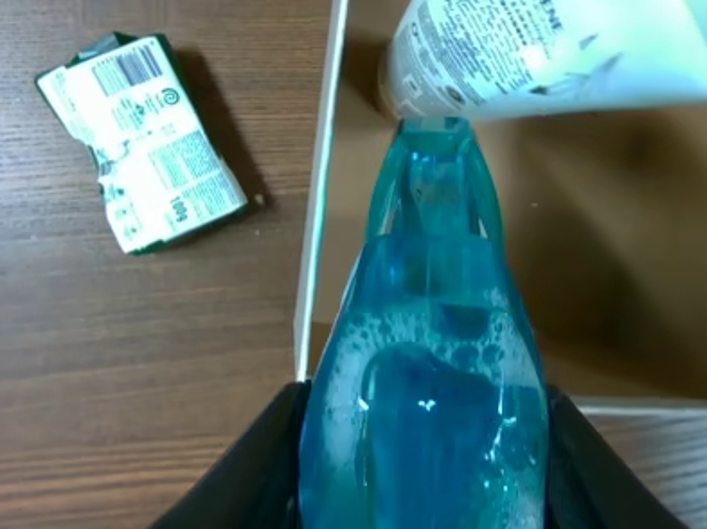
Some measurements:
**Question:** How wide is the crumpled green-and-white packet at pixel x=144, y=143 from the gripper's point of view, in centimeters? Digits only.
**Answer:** 5

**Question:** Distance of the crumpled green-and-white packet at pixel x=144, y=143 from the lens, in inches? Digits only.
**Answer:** 10

